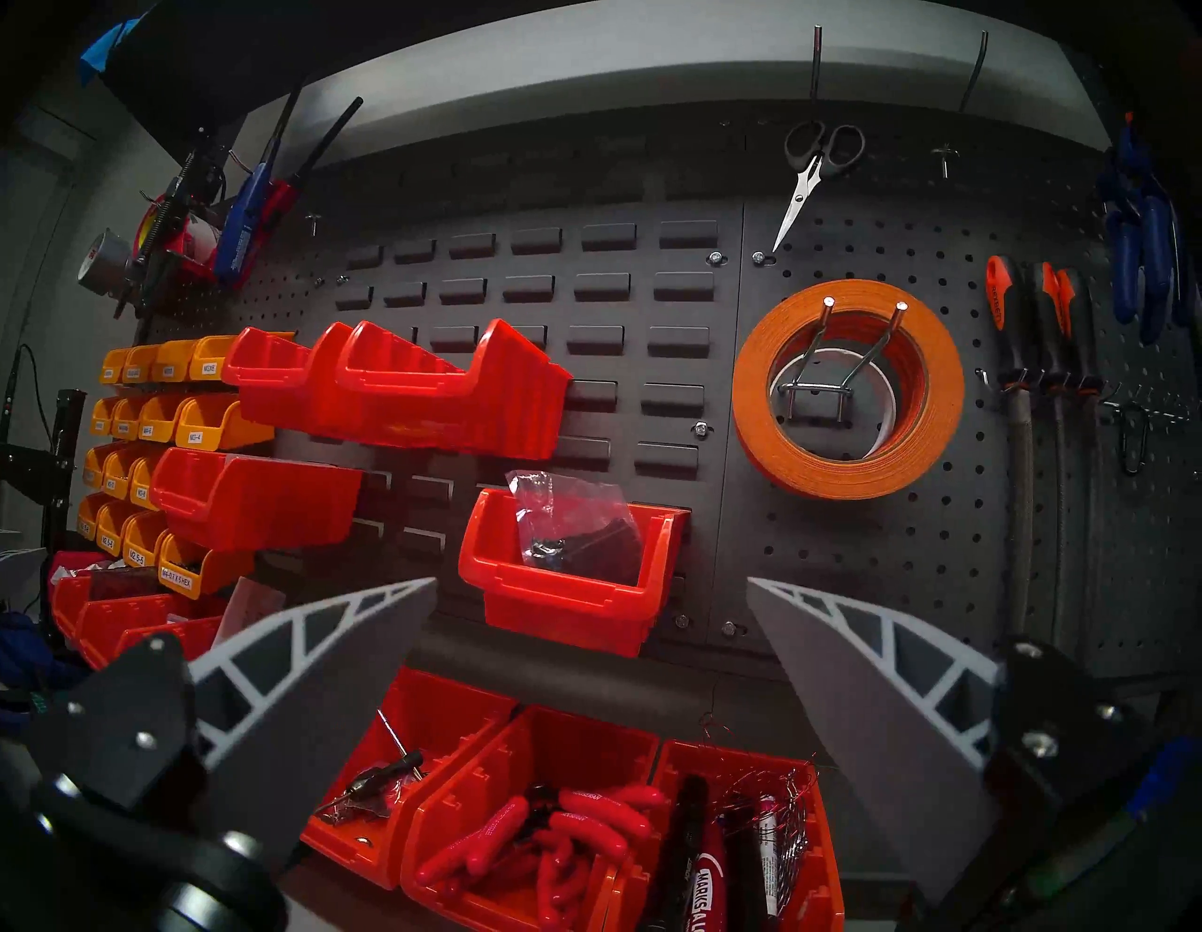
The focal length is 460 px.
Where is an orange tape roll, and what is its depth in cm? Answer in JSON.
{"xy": [924, 357], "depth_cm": 21.1}
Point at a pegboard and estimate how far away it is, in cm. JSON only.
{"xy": [644, 192], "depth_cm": 40.9}
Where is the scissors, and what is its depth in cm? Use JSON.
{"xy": [815, 163], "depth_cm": 31.6}
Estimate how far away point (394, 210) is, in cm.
49.3
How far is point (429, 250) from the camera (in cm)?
46.5
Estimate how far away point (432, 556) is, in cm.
41.8
